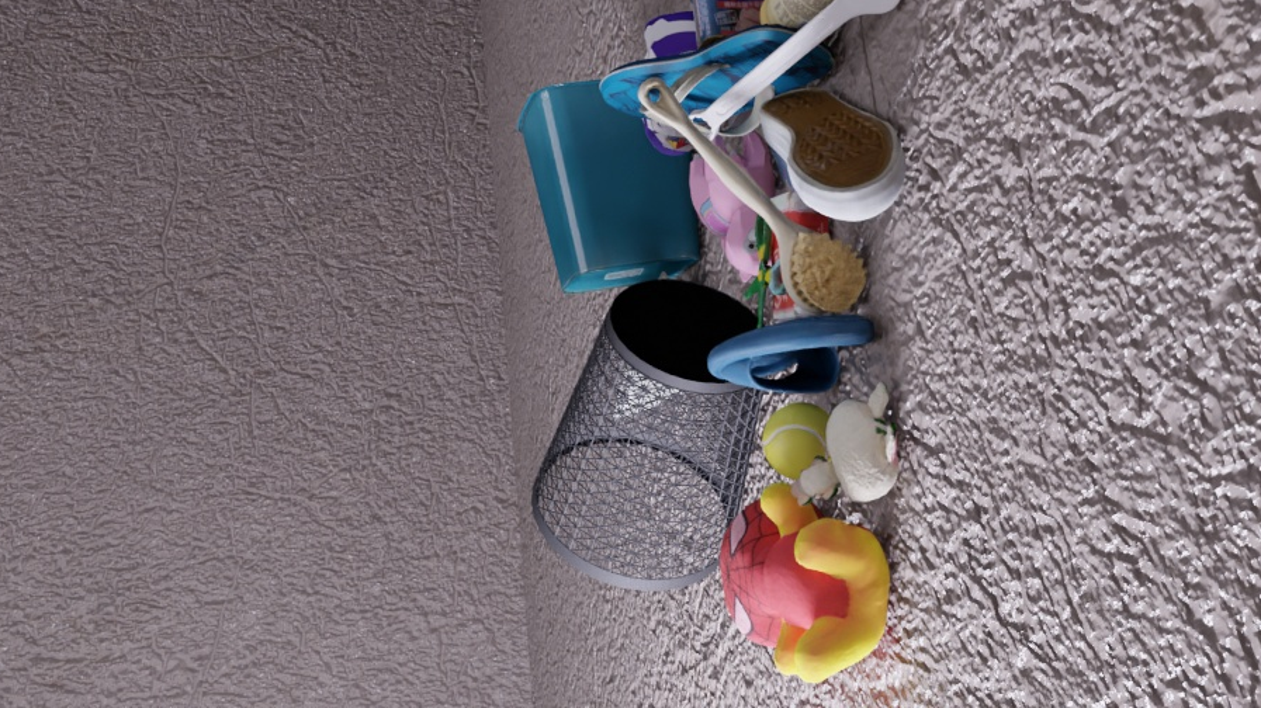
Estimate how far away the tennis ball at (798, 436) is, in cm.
108.7
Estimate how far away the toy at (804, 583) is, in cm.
105.0
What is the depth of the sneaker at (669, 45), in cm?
133.0
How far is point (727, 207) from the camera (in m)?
1.220
